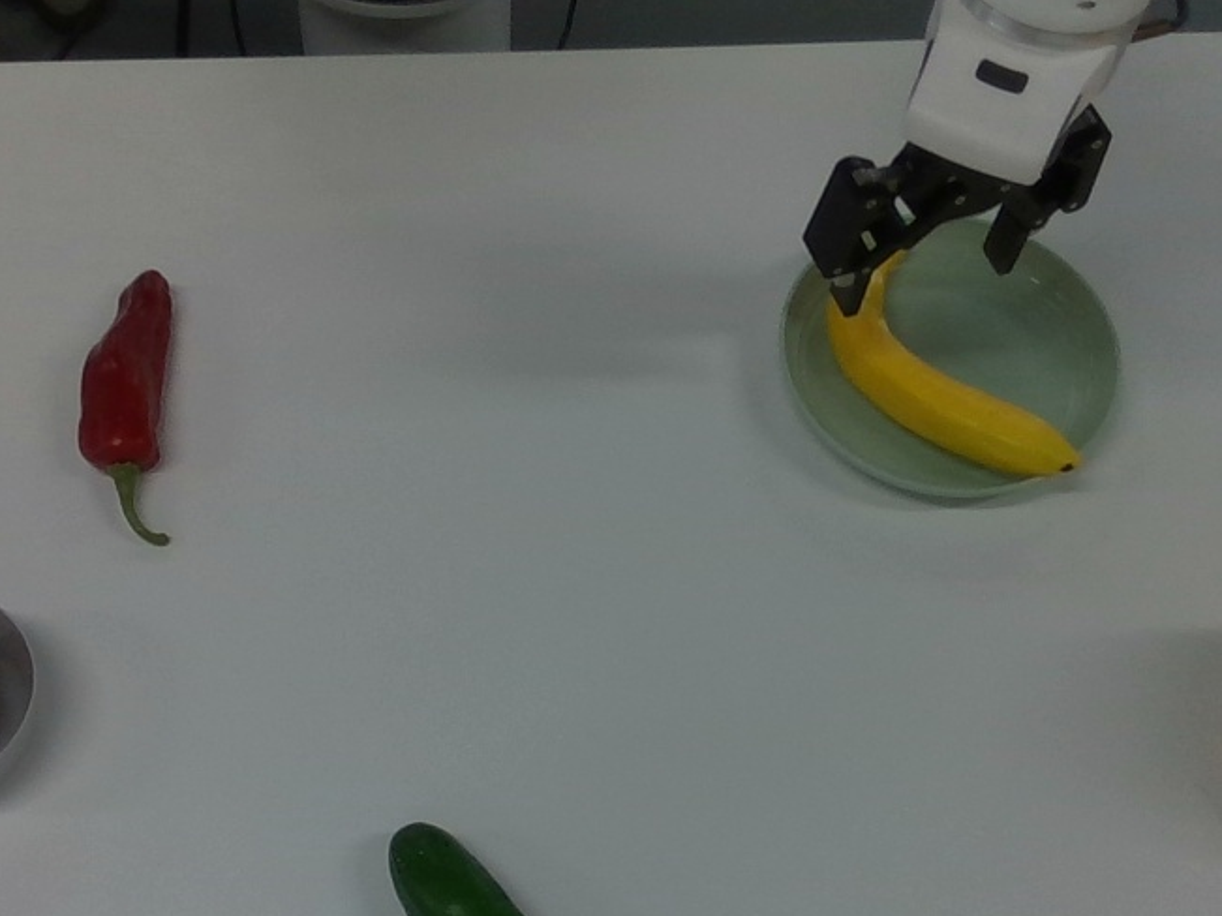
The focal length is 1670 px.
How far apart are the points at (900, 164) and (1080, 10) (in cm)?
13.6
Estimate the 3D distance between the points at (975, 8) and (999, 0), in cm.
1.3
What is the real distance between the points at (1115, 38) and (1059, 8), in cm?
4.0
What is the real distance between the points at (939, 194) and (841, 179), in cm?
5.1
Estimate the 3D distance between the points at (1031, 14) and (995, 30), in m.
0.02
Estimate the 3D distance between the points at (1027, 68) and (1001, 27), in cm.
2.1
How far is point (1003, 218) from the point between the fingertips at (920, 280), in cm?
5.3
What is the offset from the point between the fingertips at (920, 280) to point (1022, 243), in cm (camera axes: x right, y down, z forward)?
5.0, -1.6, -1.7
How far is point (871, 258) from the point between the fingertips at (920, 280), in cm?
6.9
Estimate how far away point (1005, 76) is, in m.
0.71
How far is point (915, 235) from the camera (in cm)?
84.5
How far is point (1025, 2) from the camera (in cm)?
69.8
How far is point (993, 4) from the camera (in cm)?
70.7
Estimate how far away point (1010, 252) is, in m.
0.90
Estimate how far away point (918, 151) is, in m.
0.81
